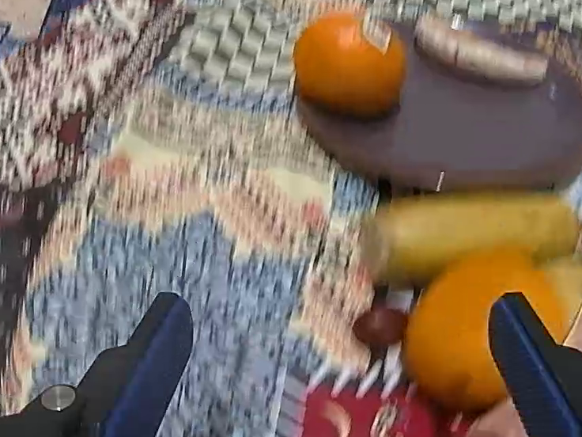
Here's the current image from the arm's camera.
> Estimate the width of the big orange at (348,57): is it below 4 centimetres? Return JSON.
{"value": false}
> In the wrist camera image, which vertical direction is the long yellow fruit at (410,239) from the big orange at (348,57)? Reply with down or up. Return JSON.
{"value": "down"}
